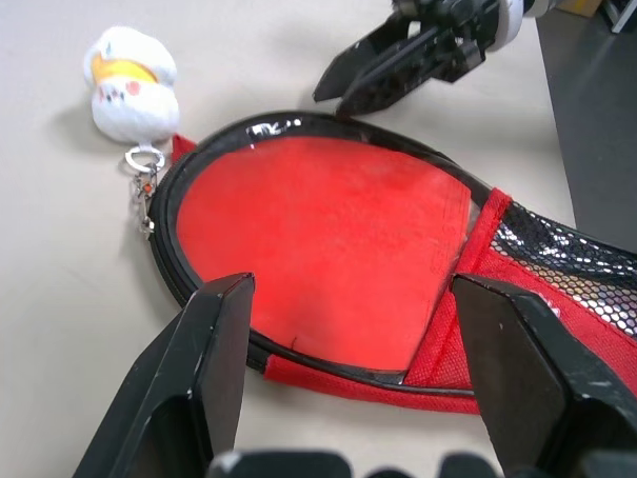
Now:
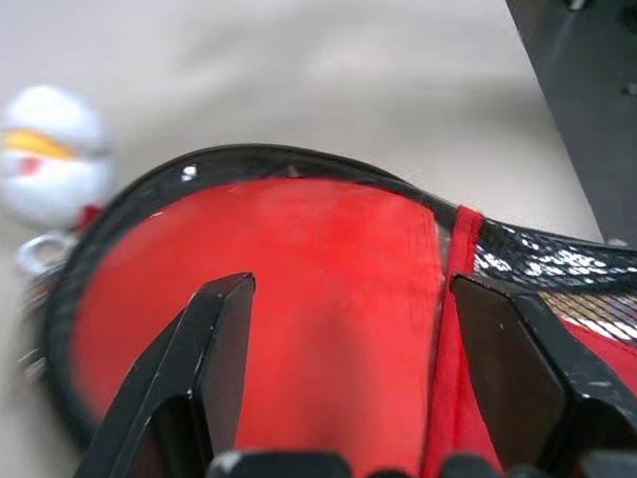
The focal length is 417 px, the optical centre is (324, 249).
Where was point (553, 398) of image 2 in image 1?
on the gripper
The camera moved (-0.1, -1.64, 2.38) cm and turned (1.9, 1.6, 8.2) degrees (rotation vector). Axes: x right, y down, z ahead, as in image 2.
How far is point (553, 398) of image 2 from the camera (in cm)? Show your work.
Match in image 1: it moves with the camera, so can't triangulate
Estimated depth ≈ 6.2 cm
